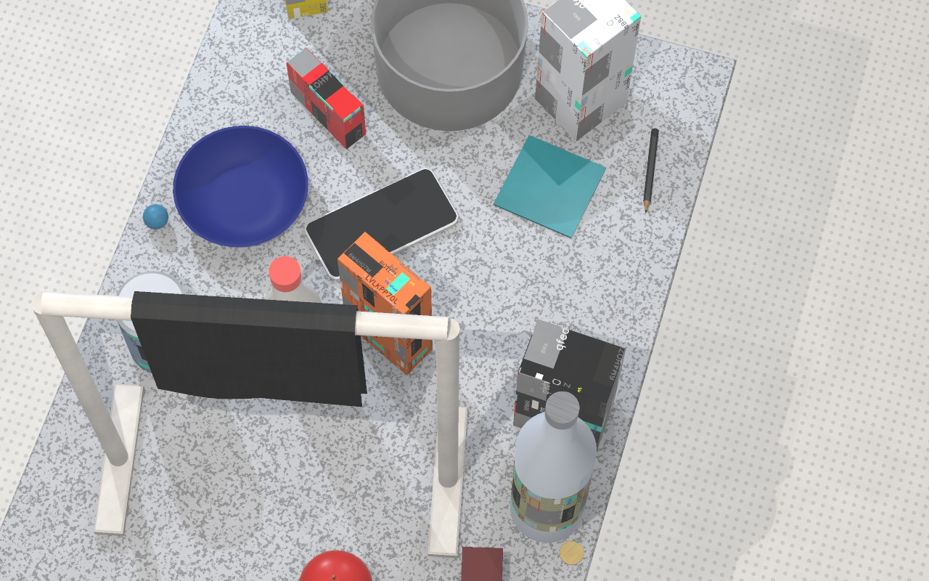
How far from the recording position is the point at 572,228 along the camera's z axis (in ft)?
7.050

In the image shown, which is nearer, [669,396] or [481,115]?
[481,115]

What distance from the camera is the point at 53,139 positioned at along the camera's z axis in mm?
3227

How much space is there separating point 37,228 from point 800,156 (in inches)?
48.65

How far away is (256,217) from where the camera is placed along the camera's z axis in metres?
2.150

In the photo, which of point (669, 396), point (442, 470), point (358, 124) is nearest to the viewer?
point (442, 470)

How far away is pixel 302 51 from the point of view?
2.158m

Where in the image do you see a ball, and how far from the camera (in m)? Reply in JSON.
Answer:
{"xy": [155, 216], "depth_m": 2.126}

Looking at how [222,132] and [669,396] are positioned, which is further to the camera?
[669,396]

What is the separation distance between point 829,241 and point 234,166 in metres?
1.297

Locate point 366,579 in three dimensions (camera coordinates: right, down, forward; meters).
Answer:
(-0.096, 0.283, 1.942)

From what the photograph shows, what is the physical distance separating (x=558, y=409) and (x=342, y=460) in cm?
36.9

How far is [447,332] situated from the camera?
1651mm

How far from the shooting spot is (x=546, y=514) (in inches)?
75.74

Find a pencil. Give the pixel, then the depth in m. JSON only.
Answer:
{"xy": [650, 168], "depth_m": 2.173}

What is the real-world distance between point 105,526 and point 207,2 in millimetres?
1510

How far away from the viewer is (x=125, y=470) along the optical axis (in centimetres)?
202.9

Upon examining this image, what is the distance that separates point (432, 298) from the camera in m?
2.119

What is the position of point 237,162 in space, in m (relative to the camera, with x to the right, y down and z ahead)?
(-0.249, -0.141, 2.175)
